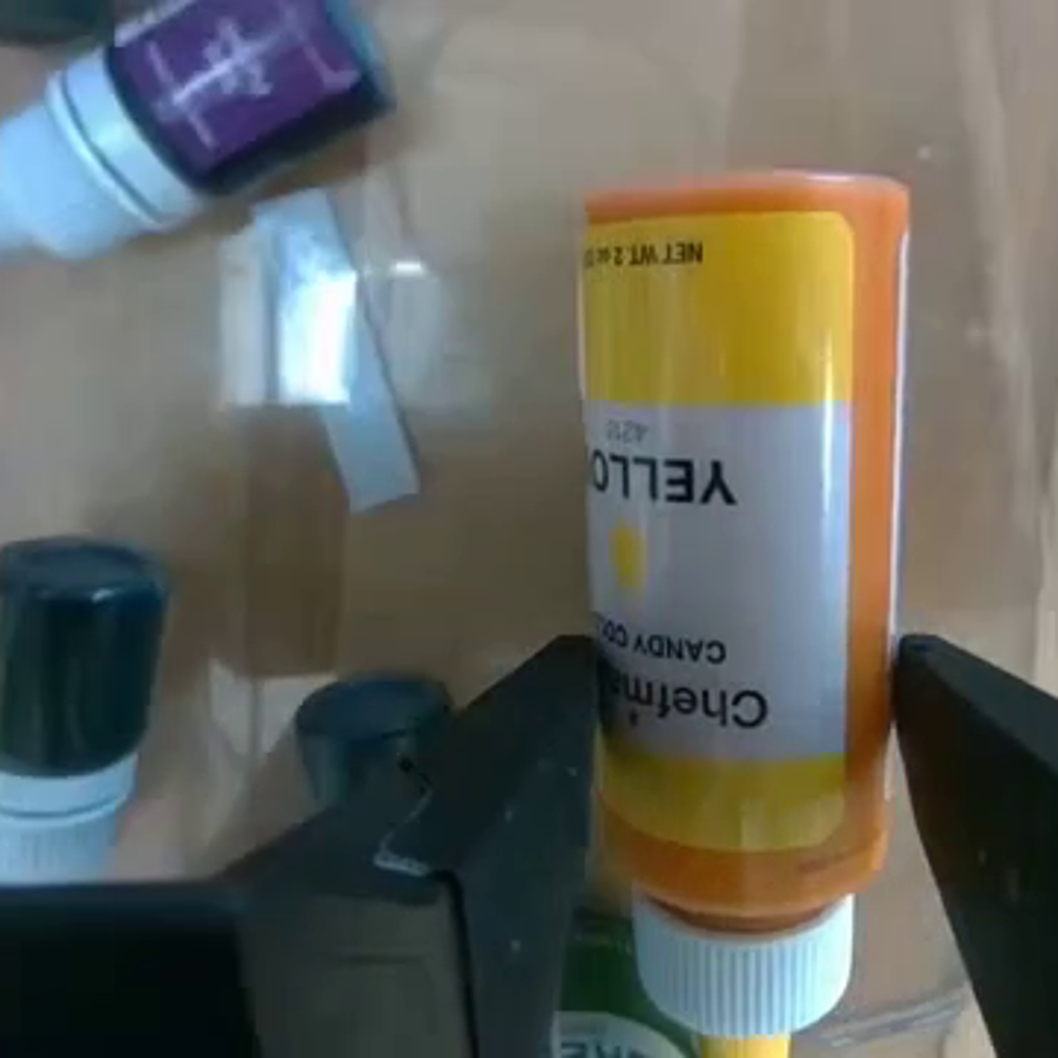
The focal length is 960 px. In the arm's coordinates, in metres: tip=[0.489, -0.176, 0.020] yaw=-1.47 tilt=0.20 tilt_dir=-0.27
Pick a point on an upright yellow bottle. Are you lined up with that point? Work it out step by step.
Upright yellow bottle: at (733, 504)
Going straight down, the gripper lands at: (766, 690)
Gap right in the image ≈ -0.007 m
Gap up in the image ≈ 0.024 m
Image right, in the arm's axes = (cos(yaw), sin(yaw)) = (cos(-1.47), sin(-1.47)) = (0.101, -0.995)
Image up, in the arm's axes = (-sin(yaw), cos(yaw)) = (0.995, 0.101)
Move = gap right × image right + gap up × image up = -0.007 × (0.101, -0.995) + 0.024 × (0.995, 0.101) = (0.023, 0.009) m
Goal = tip + move = (0.489, -0.176) + (0.023, 0.009) = (0.512, -0.167) m
Distance to move = √(0.023² + 0.009²) = 0.025 m
Lined up (within 0.02 m)? 0.025 ≥ 0.02, so no
